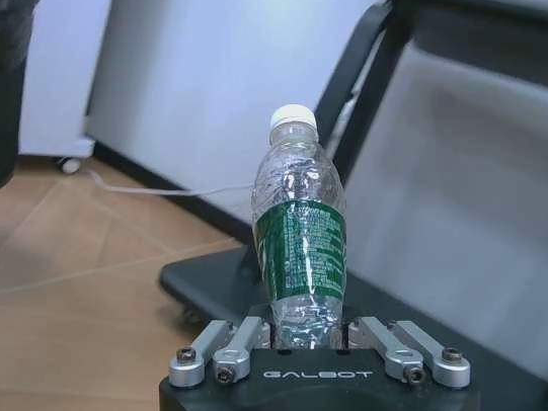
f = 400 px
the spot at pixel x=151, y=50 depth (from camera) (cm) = 115.8
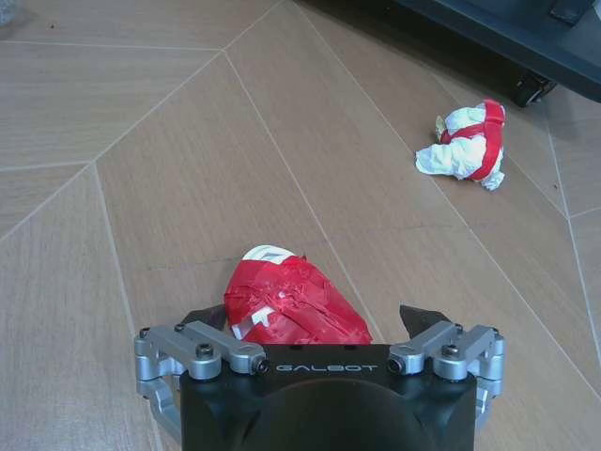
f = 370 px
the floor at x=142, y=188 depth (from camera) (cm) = 25.7
